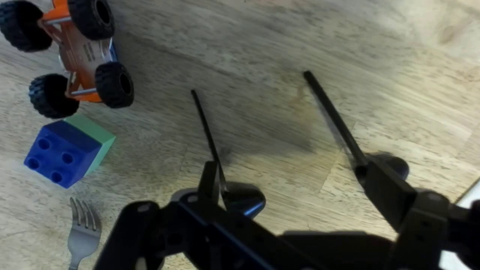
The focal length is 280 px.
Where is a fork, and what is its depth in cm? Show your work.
Location: (85, 231)
Endpoints: (69, 233), (100, 235)
Span in the image = √((100 − 69)² + (235 − 233)²) = 31 px
Physical span ≈ 2.6 cm
Depth = focal length × physical span / span in the image = 280 × 2.6 / 31 = 23.5 cm
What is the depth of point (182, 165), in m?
0.212
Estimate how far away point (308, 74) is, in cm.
18.8
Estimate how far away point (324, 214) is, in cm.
22.1
